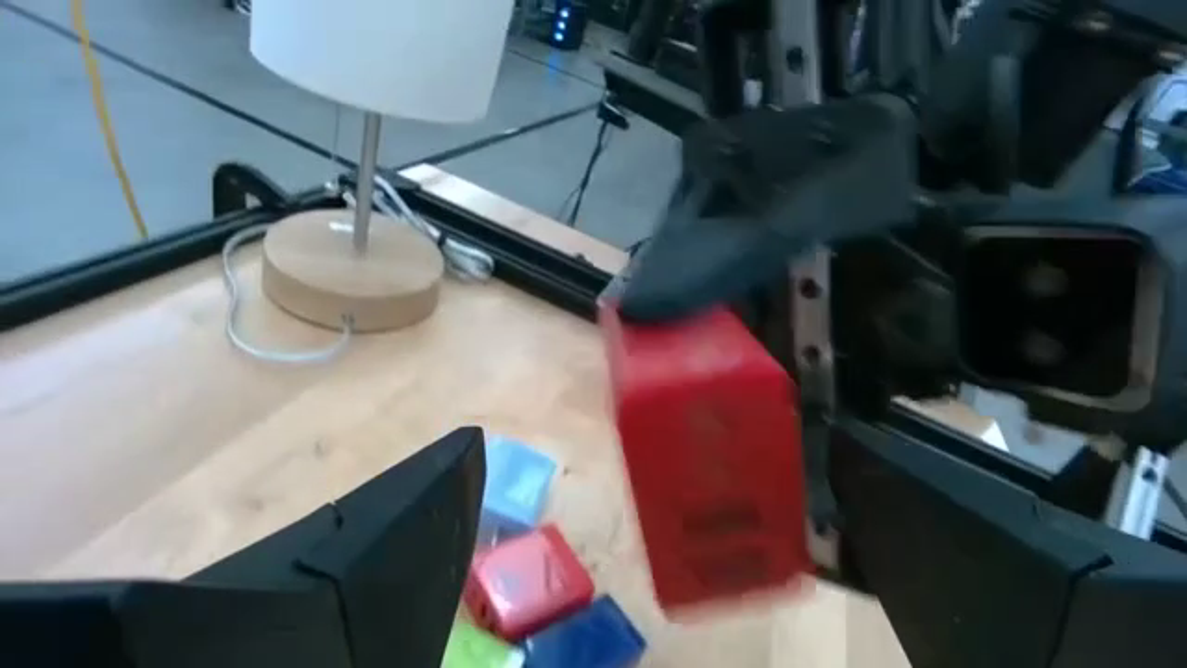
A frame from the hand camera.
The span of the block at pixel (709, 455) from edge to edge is 1 inch.
